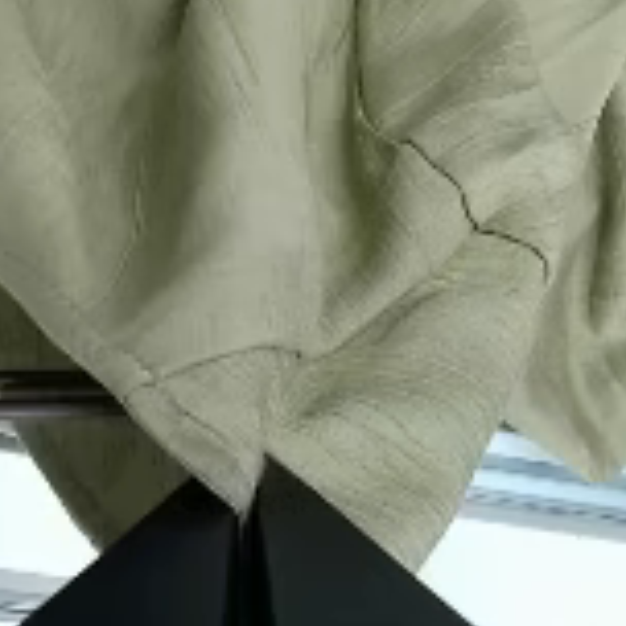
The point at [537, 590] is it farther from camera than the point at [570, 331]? Yes
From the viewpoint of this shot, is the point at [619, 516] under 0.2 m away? No
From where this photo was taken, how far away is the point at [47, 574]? Maybe 0.417 m.
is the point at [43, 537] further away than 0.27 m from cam Yes
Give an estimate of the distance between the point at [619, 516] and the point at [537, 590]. Best guess: 0.052 m.
